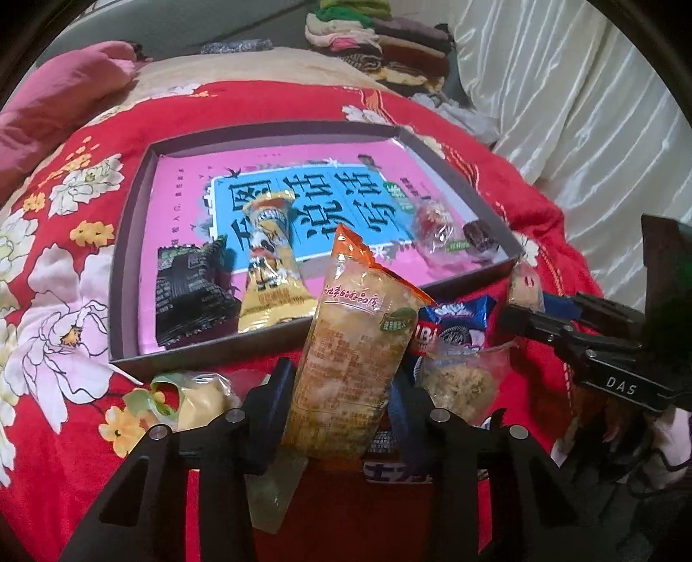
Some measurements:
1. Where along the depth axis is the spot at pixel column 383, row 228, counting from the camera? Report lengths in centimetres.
21.1cm, roughly.
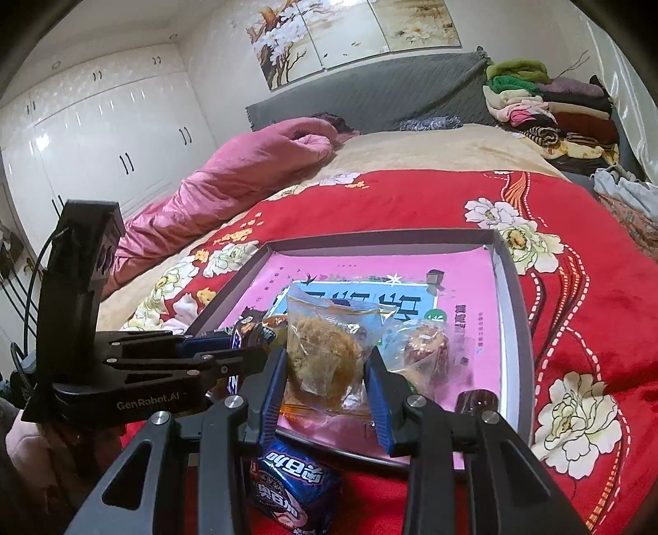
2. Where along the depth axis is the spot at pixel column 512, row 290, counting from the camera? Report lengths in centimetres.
16.7cm, roughly.
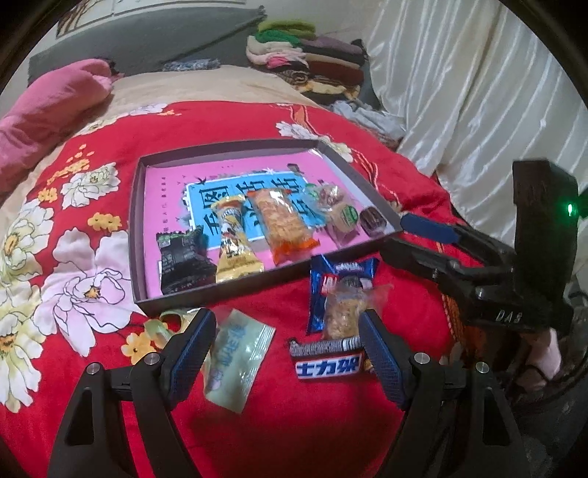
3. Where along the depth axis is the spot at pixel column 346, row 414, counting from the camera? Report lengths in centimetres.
14.8cm, roughly.
